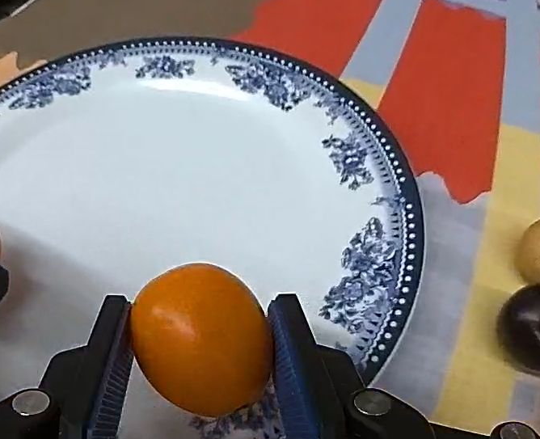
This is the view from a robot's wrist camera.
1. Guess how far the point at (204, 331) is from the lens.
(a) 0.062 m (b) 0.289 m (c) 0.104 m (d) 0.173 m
c
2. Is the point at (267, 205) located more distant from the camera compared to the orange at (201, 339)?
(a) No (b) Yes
b
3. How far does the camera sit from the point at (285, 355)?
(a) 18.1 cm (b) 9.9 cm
b
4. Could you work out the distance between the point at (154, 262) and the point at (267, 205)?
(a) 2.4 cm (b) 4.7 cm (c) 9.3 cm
b
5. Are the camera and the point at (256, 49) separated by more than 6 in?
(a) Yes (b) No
a
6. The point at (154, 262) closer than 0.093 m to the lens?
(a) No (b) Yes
a
